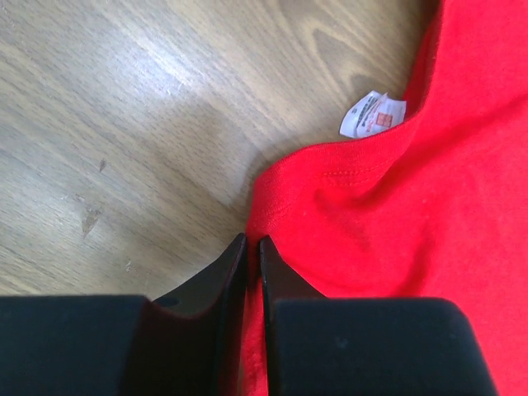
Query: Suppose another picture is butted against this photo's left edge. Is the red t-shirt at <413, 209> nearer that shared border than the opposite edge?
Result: no
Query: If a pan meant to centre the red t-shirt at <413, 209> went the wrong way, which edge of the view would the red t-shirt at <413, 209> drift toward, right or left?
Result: right
